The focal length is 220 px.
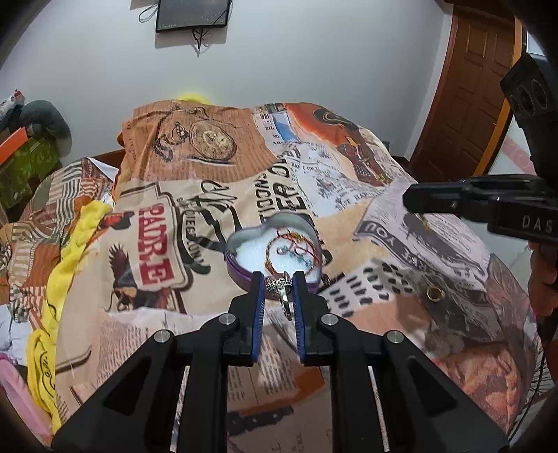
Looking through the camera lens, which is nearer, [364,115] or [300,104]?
[300,104]

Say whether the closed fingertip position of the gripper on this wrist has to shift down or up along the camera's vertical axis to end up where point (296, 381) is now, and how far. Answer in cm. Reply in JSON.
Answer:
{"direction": "down", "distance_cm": 9.4}

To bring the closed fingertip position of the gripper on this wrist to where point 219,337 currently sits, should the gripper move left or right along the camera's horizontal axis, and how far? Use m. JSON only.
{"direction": "left", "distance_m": 0.022}

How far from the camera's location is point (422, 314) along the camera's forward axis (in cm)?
15.6

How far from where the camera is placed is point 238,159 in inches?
19.61

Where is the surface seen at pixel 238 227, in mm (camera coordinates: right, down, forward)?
(-52, 4, 267)

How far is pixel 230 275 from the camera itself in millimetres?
216

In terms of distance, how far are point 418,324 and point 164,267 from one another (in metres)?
0.260

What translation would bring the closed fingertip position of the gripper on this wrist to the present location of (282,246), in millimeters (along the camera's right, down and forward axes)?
(3, -11, 97)

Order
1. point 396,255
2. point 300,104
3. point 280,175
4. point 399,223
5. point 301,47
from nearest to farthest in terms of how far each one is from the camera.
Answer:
point 396,255 → point 399,223 → point 280,175 → point 300,104 → point 301,47

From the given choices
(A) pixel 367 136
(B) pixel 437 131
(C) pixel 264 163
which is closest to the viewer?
(C) pixel 264 163

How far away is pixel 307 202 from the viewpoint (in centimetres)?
31.4

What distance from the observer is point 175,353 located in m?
0.061

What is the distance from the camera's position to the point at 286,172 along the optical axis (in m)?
0.359

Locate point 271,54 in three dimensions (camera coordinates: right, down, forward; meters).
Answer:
(-0.050, -1.026, 0.991)

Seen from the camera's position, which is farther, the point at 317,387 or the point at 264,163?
the point at 264,163

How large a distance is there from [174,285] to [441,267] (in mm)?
319

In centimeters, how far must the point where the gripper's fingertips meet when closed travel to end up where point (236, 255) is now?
9.3

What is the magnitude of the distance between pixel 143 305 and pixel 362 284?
0.209m

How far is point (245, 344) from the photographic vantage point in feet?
0.228

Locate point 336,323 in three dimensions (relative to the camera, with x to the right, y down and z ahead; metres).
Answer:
(0.022, 0.039, 0.075)

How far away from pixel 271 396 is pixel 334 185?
30.2cm

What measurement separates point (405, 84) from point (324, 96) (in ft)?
2.749

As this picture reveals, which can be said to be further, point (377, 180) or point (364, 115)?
point (364, 115)

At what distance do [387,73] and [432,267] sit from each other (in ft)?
5.725

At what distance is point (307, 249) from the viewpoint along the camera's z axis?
226 millimetres

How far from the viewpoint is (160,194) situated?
378 mm
